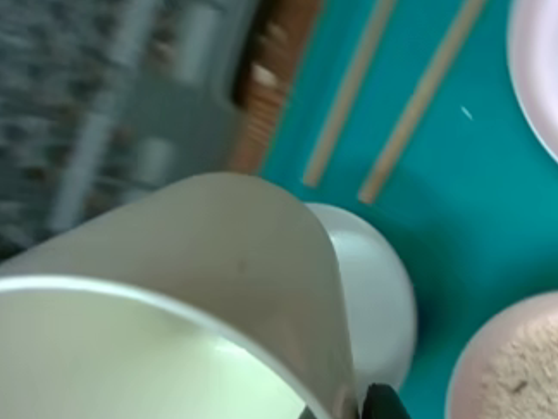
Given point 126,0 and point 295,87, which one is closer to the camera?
point 295,87

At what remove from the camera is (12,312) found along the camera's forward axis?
10.6 centimetres

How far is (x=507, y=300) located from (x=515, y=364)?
1.36 inches

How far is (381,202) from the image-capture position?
0.33 meters

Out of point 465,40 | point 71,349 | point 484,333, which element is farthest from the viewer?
point 465,40

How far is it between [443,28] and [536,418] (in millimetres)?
220

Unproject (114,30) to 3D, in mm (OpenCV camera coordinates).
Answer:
(-121, -135, 439)

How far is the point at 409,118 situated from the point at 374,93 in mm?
28

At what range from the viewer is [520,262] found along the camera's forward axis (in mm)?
286

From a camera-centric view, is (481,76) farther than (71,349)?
Yes

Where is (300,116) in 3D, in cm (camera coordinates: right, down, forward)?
(1.5, -5.9, 35.7)

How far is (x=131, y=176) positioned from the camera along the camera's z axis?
0.34m

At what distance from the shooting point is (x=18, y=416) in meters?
0.11

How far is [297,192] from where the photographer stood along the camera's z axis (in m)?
0.36

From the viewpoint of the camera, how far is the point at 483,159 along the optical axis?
0.990 feet

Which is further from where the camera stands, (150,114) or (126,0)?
(126,0)

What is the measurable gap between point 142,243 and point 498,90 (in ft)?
0.89

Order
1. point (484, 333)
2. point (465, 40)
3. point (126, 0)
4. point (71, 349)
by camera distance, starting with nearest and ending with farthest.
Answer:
point (71, 349)
point (484, 333)
point (465, 40)
point (126, 0)

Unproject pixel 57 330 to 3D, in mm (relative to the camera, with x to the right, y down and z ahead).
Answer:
(-43, 24, 116)

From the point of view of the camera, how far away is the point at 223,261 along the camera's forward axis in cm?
8.3

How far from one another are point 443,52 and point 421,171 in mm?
71

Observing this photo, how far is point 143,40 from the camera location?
31.2 cm

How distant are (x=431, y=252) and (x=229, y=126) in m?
0.16
